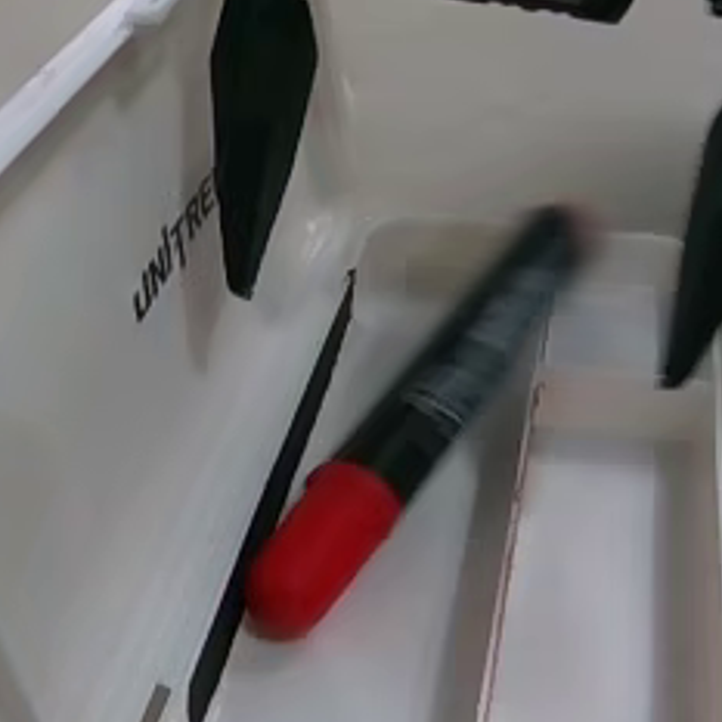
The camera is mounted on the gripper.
The photo places the red marker at a depth of 0.220 metres.
The red marker measures 0.016 metres across.
